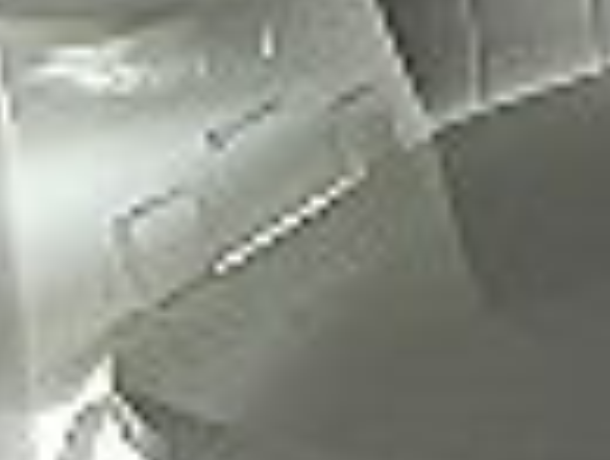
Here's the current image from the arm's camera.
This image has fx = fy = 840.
In camera coordinates, the spot at pixel (14,323) has a depth of 314mm.
The spot at pixel (126,323) is at a depth of 335mm.
The photo places the spot at pixel (107,164) at a depth of 335mm.
Along the camera's viewing axis, the spot at pixel (32,408) is 317mm out.
From the viewpoint of this photo, the spot at pixel (61,267) is 322mm away.
The spot at pixel (145,192) has a depth from the camera of 344mm.
In this image, the depth of the spot at pixel (70,258) is roughly 324mm.
The distance from the spot at pixel (70,258) to the spot at pixel (61,267) is 5mm.
